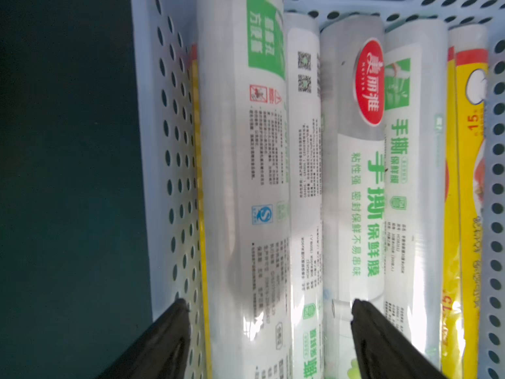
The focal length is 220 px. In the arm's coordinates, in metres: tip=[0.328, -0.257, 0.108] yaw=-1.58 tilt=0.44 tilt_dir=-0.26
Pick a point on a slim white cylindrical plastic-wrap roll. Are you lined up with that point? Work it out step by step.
Slim white cylindrical plastic-wrap roll: pixel (240, 26)
Going straight down, the gripper lands at: (269, 294)
Offset right in the image ≈ -0.012 m
Offset up in the image ≈ 0.121 m
Image right, in the arm's axes = (cos(yaw), sin(yaw)) = (cos(-1.58), sin(-1.58)) = (-0.009, -1.000)
Image up, in the arm's axes = (-sin(yaw), cos(yaw)) = (1.000, -0.009)
Move = offset right × image right + offset up × image up = -0.012 × (-0.009, -1.000) + 0.121 × (1.000, -0.009) = (0.121, 0.011) m
Goal = tip + move = (0.328, -0.257) + (0.121, 0.011) = (0.449, -0.246) m
Length of the move = √(0.121² + 0.011²) = 0.121 m
Lined up (within 0.02 m)? 0.121 ≥ 0.02, so no
